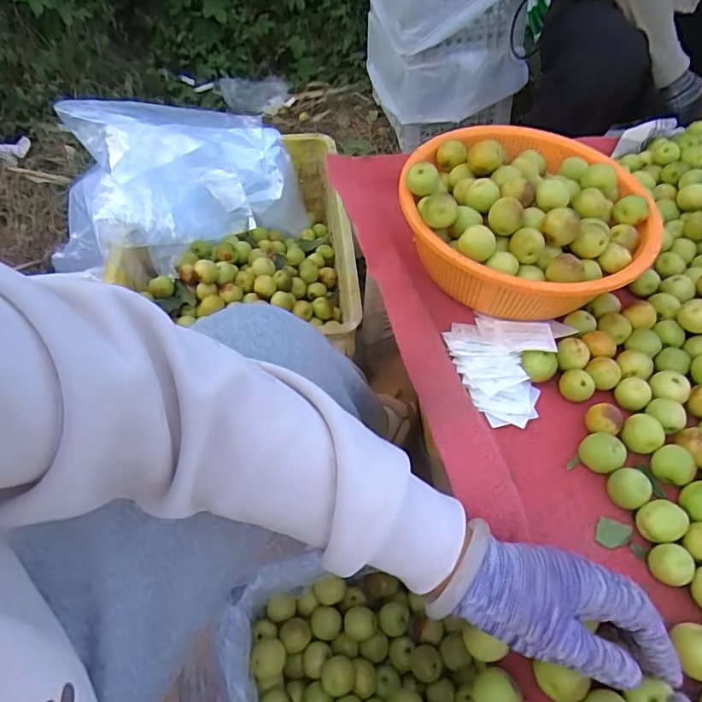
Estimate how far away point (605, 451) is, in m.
0.43
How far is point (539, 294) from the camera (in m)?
0.50
